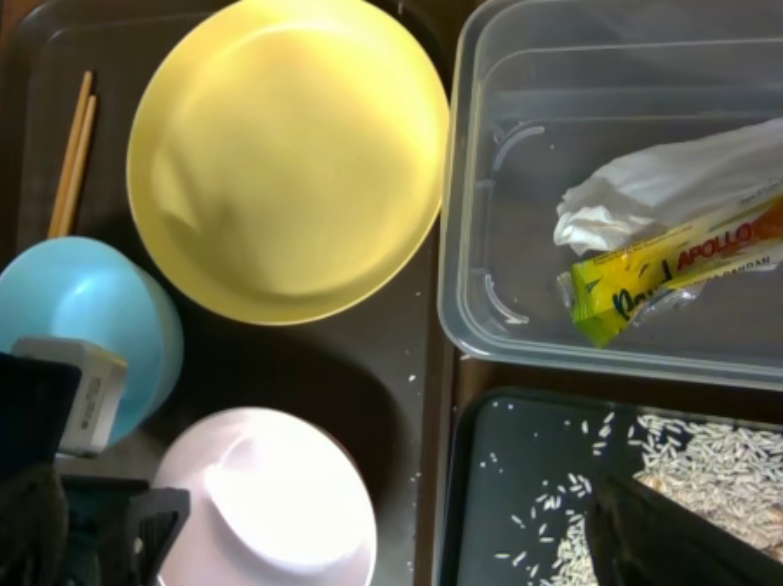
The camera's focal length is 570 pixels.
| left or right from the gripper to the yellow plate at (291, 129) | Left |
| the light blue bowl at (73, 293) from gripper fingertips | 12.0 in |
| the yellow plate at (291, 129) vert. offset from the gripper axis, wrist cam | Up by 1.2 in |
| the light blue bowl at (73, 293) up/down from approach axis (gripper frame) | Down by 2.6 in |
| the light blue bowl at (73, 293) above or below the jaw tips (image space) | Above |
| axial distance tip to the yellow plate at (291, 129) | 10.4 in |
